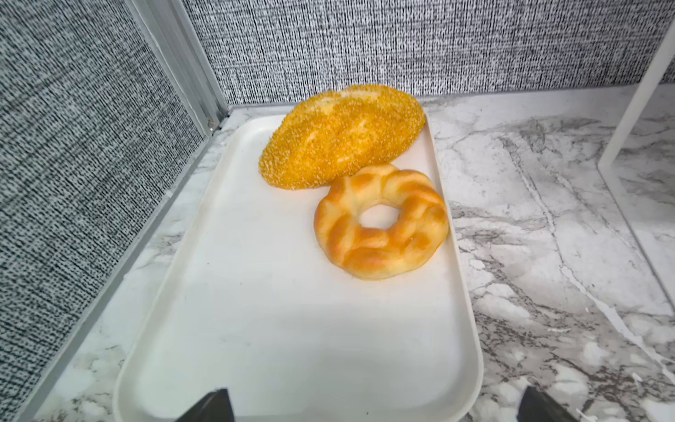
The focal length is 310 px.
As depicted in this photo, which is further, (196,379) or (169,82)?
(169,82)

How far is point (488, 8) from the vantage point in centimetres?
34.9

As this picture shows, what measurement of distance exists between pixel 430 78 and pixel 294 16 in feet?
0.609

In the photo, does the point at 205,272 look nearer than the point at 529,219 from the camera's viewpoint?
No

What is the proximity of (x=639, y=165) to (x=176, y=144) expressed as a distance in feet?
1.607

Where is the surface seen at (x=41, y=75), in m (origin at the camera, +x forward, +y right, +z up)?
(0.308, -0.257, 0.109)

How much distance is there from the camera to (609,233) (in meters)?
0.202

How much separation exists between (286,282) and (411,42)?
32.2cm

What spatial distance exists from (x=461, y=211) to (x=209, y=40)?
39.4 cm

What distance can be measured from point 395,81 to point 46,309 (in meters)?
0.428

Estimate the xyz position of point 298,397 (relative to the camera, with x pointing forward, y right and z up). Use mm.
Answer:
(173, -22, -100)

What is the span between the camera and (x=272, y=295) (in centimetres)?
22.0

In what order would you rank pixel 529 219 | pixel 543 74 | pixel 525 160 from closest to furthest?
pixel 529 219
pixel 525 160
pixel 543 74

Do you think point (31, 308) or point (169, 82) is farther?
point (169, 82)

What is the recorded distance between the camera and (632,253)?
190mm

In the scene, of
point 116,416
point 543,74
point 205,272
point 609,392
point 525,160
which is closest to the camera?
point 609,392

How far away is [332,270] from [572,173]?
0.716ft

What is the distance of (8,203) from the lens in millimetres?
277

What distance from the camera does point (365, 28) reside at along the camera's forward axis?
390mm

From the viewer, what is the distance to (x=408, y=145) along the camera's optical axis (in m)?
0.293

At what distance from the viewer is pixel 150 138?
39.0 cm

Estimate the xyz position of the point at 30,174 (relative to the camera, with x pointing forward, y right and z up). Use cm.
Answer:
(29.4, -25.9, 2.7)

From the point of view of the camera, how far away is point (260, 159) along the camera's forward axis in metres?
0.301
